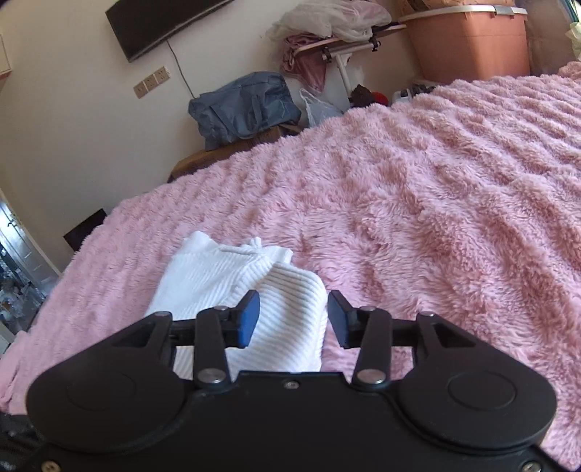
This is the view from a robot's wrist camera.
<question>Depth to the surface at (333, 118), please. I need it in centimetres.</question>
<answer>65.9 centimetres</answer>
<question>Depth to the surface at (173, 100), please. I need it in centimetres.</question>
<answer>137.5 centimetres</answer>
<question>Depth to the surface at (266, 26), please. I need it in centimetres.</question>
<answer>113.9 centimetres</answer>
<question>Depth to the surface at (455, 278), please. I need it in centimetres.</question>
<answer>19.5 centimetres</answer>
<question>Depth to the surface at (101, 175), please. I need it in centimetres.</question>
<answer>160.8 centimetres</answer>
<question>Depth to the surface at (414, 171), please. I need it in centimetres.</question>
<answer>32.7 centimetres</answer>
